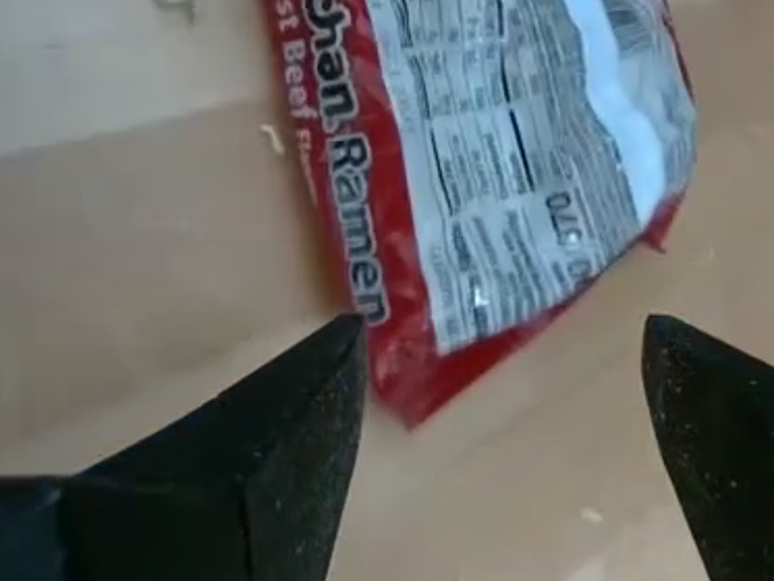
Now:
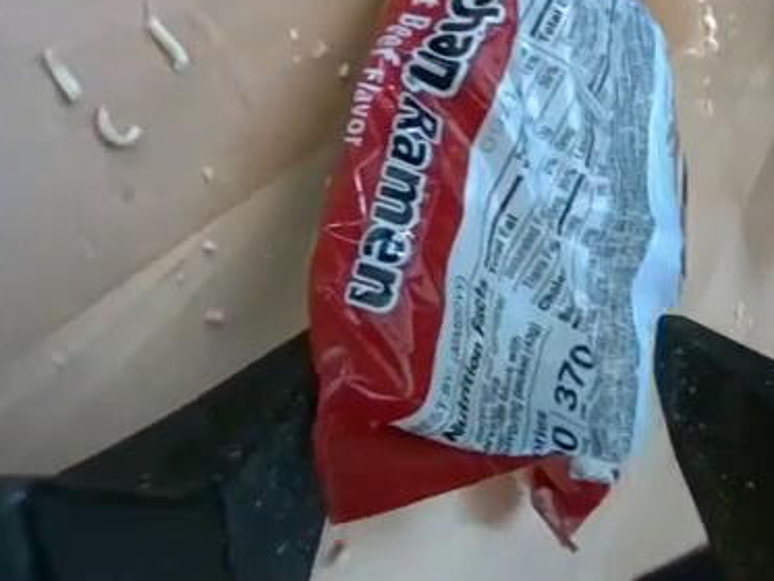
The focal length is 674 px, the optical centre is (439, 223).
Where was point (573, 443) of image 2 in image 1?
moved
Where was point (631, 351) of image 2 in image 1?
moved
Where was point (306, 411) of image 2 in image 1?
on the gripper
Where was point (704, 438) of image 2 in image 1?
on the gripper
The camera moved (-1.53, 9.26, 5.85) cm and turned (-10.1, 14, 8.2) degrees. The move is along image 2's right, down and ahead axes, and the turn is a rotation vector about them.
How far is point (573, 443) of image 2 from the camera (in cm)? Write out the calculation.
Match in image 1: it moved, so can't triangulate
Depth ≈ 10.0 cm
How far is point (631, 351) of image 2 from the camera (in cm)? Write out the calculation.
Match in image 1: it moved, so can't triangulate
Depth ≈ 11.2 cm
